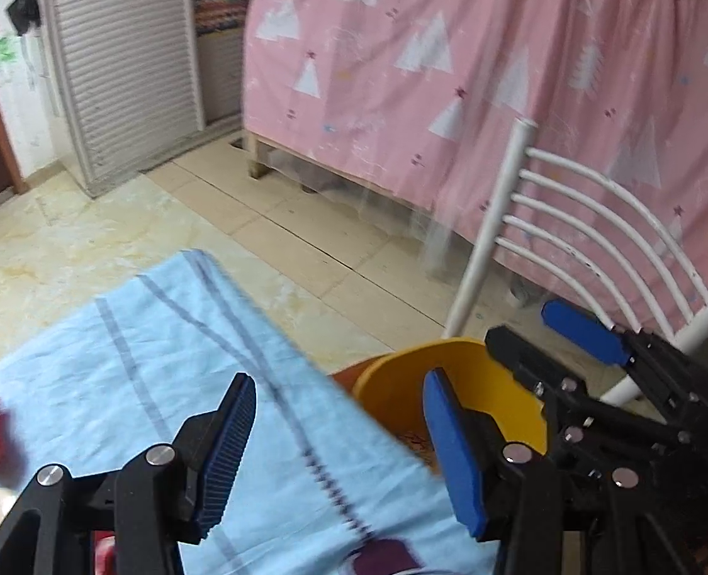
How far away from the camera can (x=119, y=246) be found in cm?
138.4

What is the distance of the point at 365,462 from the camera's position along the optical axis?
22.9cm

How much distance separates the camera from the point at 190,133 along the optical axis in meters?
1.899

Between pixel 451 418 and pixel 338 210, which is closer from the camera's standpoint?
pixel 451 418

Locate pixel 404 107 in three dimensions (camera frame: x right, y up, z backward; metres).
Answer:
(0.167, 0.582, -1.149)

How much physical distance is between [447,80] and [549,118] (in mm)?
330

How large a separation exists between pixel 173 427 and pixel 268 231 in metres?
1.338

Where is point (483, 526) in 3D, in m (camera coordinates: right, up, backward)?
(0.026, -0.048, -0.064)

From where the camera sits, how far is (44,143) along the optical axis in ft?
5.352

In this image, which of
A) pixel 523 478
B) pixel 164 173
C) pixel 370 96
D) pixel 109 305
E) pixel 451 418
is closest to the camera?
pixel 523 478

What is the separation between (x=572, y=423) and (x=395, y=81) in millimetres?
1239

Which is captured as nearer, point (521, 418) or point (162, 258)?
point (521, 418)

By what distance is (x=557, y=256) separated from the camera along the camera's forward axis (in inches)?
40.48

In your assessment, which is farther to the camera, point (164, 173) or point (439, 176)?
point (164, 173)

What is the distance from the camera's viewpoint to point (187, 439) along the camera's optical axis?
0.084 meters

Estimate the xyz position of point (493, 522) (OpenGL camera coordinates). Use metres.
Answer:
(0.028, -0.047, -0.064)

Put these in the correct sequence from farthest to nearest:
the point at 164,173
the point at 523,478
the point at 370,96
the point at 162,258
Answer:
the point at 164,173 > the point at 162,258 > the point at 370,96 > the point at 523,478

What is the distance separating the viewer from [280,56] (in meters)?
1.271

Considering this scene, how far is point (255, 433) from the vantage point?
23.5 centimetres

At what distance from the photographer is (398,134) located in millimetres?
1200

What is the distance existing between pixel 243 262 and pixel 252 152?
0.607m

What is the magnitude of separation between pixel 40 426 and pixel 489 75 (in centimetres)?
122.1

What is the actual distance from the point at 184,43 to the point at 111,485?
2100mm
